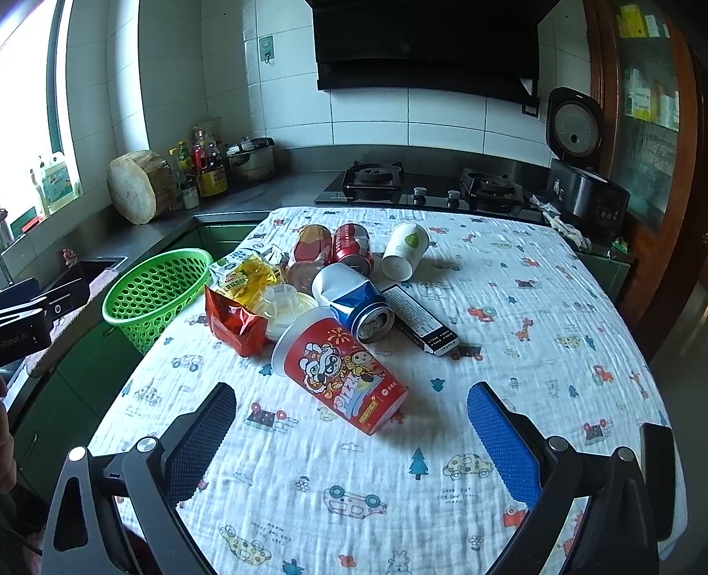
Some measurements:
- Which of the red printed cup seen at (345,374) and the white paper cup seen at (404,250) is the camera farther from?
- That would be the white paper cup.
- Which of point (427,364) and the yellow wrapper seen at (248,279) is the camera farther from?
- That would be the yellow wrapper seen at (248,279).
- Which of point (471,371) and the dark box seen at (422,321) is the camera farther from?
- That would be the dark box seen at (422,321).
